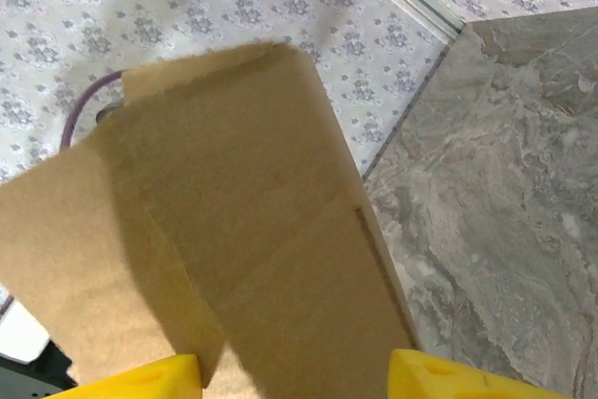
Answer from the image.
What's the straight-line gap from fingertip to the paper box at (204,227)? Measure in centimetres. 4.0
